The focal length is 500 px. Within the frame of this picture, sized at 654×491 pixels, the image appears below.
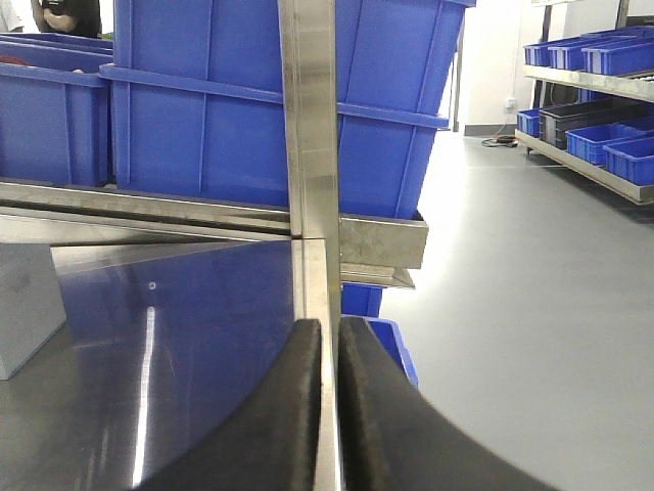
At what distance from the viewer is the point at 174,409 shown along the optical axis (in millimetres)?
360

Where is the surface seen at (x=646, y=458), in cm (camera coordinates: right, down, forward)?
(83.4, 60.0, 132.5)

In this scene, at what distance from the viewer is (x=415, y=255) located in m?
0.735

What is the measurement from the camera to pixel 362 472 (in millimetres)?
73

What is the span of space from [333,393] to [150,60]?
51.7cm

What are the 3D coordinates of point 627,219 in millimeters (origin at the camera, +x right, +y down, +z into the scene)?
(1782, -56, 3018)

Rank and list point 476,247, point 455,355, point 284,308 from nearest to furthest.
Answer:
1. point 284,308
2. point 455,355
3. point 476,247

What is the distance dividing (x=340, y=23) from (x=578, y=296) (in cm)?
192.6

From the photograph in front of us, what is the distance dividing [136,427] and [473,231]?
2.754m

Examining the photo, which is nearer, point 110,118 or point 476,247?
point 110,118

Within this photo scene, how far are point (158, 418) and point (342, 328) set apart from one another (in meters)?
0.287

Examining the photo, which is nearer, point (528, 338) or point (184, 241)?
point (184, 241)

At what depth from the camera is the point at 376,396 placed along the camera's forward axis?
0.269 ft

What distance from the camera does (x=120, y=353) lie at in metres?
0.425

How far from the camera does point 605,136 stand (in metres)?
3.576

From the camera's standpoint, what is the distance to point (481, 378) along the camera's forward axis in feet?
5.487

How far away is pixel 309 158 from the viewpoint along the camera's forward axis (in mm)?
625

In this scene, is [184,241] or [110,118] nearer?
[184,241]

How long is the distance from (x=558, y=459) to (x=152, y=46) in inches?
53.60

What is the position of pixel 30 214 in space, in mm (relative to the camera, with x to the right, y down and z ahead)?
(-387, -19, 668)

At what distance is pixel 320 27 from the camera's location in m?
0.569

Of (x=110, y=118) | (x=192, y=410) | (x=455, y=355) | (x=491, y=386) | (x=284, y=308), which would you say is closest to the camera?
(x=192, y=410)

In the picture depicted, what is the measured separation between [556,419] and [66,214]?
1.409 meters
